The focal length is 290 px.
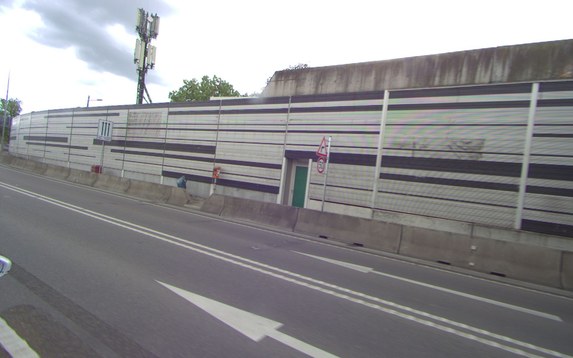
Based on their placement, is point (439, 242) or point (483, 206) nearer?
point (439, 242)

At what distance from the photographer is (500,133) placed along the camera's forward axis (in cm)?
858

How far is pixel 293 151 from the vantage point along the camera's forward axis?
12.1 metres

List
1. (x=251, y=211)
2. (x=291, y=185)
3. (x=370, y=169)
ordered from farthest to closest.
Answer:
1. (x=291, y=185)
2. (x=251, y=211)
3. (x=370, y=169)

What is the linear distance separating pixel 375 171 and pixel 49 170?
2291cm

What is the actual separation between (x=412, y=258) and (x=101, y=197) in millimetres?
13080

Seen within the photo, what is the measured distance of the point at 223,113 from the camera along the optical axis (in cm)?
1426

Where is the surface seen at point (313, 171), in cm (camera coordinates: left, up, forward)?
(-101, 58, 1163)

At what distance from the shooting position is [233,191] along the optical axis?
545 inches

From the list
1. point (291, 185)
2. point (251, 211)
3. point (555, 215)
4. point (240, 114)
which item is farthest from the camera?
point (240, 114)

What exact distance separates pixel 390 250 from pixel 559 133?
5407mm

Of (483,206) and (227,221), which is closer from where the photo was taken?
(483,206)

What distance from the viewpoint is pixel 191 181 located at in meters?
15.4

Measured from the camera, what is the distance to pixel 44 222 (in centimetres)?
681

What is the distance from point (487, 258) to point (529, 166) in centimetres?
292

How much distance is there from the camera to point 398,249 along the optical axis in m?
8.47

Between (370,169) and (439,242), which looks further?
(370,169)

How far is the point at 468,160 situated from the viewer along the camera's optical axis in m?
8.98

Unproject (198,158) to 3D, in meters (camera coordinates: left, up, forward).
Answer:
(4.60, 1.42, 15.11)

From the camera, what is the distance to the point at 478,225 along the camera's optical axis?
28.6 ft

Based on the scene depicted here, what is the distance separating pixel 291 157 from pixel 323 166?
6.03ft

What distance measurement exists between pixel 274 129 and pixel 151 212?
19.1 feet

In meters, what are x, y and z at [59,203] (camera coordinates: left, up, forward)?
(7.81, -0.52, 10.07)
